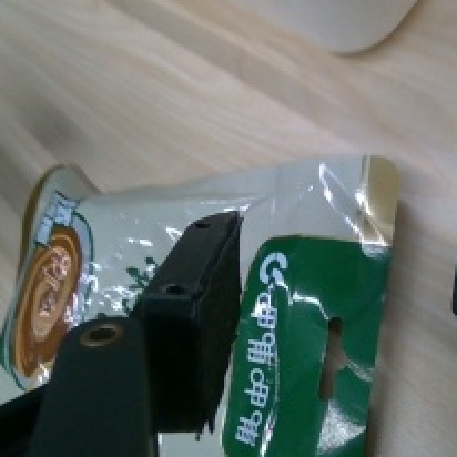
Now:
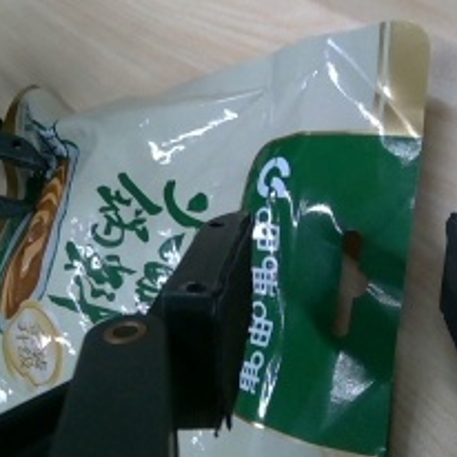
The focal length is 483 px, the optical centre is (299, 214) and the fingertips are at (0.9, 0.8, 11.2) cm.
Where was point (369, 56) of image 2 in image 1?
[353, 180]
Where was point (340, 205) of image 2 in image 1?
[327, 296]
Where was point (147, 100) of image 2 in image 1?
[166, 191]
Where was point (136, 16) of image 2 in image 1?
[152, 112]
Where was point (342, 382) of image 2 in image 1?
[327, 435]
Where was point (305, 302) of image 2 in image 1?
[296, 371]
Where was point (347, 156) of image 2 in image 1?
[333, 257]
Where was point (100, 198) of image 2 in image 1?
[130, 277]
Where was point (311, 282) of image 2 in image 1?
[302, 356]
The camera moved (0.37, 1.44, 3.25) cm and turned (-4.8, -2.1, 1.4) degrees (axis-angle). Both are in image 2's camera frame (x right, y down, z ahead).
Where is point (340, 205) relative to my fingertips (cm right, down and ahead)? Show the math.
Match in image 1: (327, 296)
Lens distortion: small
Corrected for the turn = (327, 296) rotated by (4.8, 2.1, -1.4) degrees = (346, 254)
Parallax in y = 254 - 205 = 49 px
Pixels from centre = 254 - 214 = 40 px
Depth = (focal length · move down - pixels from centre · move ahead) / parallax = (483 · 1.44 - 40 · 3.25) / 49 = (695.52 - 130) / 49 = 565.52 / 49 = 11.5 cm
Right of the camera = (x - centre x) · depth / focal length = (340 - 299) · 11.5 / 483 = 1.0 cm
Down from the camera = (y - centre y) · depth / focal length = (205 - 214) · 11.5 / 483 = -0.2 cm
Offset = (right, down, depth) - fingertips = (1.0, -0.2, 11.5) - (0.9, 0.8, 11.2) = (0.1, -1.0, 0.3) cm
Between the fingers? maybe
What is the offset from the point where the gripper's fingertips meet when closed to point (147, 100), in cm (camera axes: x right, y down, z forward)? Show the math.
Match in image 1: (166, 191)
Lens distortion: small
Corrected for the turn = (166, 191) rotated by (4.8, 2.1, -1.4) degrees = (183, 154)
Parallax in y = 154 - 100 = 54 px
Pixels from centre = 154 - 214 = -60 px
Depth = (focal length · move down - pixels from centre · move ahead) / parallax = (483 · 1.44 - (-60) · 3.25) / 54 = (695.52 - (-195)) / 54 = 890.52 / 54 = 16.5 cm
Right of the camera = (x - centre x) · depth / focal length = (147 - 299) · 16.5 / 483 = -5.2 cm
Down from the camera = (y - centre y) · depth / focal length = (100 - 214) · 16.5 / 483 = -3.9 cm
Offset = (right, down, depth) - fingertips = (-5.2, -3.9, 16.5) - (0.9, 0.8, 11.2) = (-6.1, -4.7, 5.3) cm
Between the fingers? no
